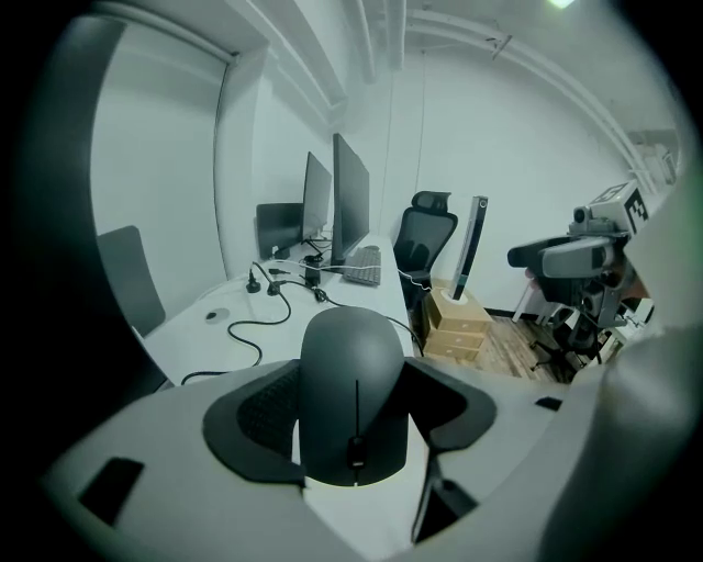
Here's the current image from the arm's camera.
Okay, the surface at (475, 293) versus the computer mouse near (352, 374): which one's closer to the camera?
A: the computer mouse near (352, 374)
B: the surface at (475, 293)
Answer: A
Which of the surface at (336, 315) and the surface at (405, 159) is at the front, depth-wise?
A: the surface at (405, 159)
B: the surface at (336, 315)
Answer: B
What's the as-the-crow-flies distance from the surface at (405, 159) to the computer mouse near (352, 374)?
A: 1.77m
B: 0.51m
C: 0.95m
Answer: A
What depth does the camera see the surface at (308, 158) at?
A: 0.55m
B: 0.39m
Answer: A
